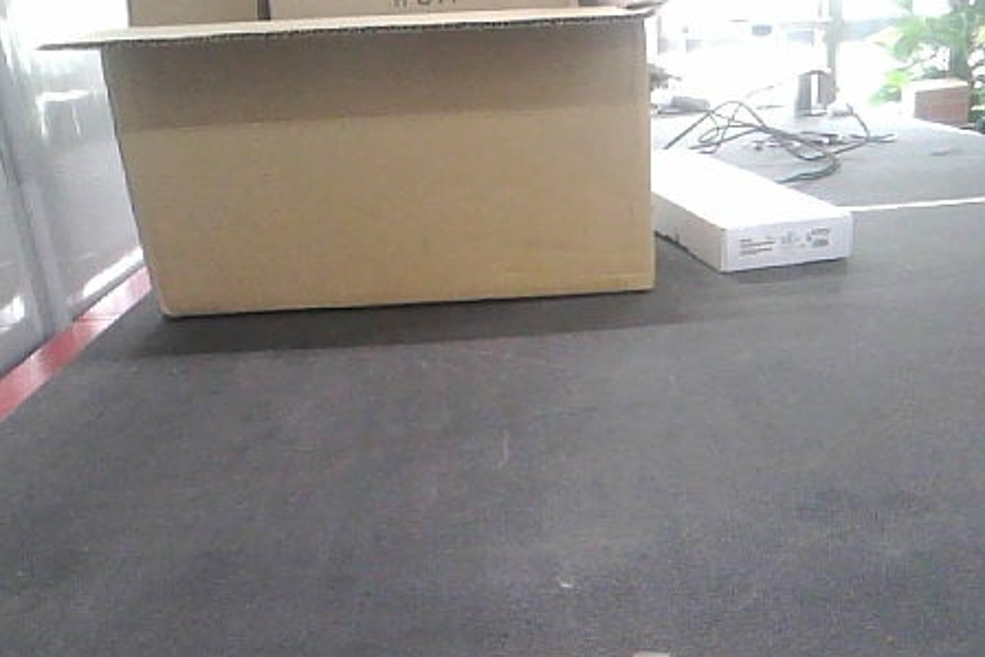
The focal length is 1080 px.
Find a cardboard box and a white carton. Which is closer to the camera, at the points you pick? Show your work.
Cardboard box: at (379, 154), depth ≈ 95.7 cm
White carton: at (750, 214), depth ≈ 111.4 cm
Comparison: 95.7 < 111.4
Closer: cardboard box
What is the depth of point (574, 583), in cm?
51.5
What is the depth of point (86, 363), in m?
0.902
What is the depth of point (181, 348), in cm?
93.1
